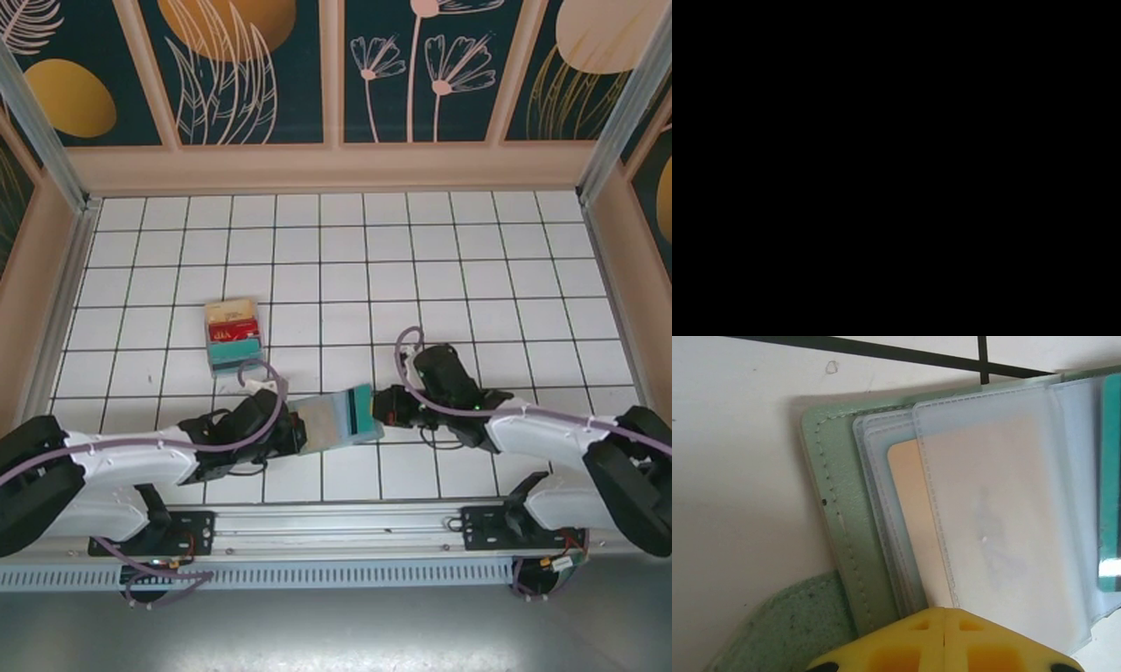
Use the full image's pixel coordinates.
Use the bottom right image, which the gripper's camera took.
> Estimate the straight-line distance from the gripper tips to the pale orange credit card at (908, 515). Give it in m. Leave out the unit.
0.032
